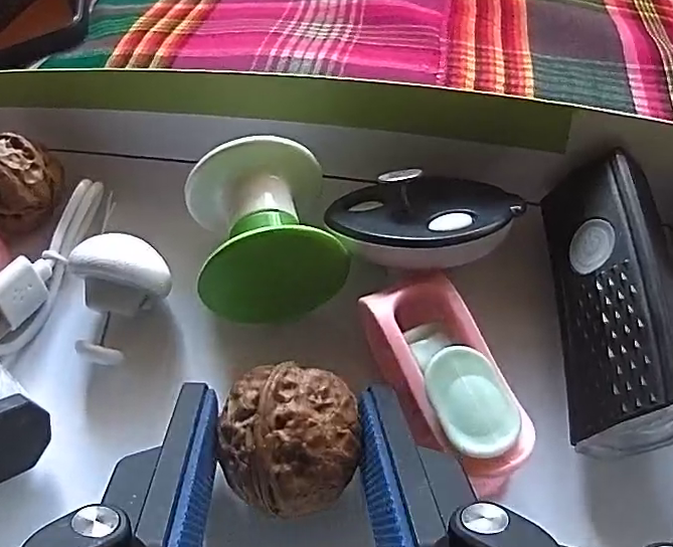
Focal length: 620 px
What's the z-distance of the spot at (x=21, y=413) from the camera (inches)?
4.6 inches
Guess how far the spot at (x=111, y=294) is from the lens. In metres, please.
0.139 metres
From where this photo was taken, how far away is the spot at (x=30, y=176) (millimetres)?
158 millimetres
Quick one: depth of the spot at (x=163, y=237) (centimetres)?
16.6 centimetres
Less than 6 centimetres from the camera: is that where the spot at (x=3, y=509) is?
Nope
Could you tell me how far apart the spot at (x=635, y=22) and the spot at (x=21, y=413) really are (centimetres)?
25.1 centimetres
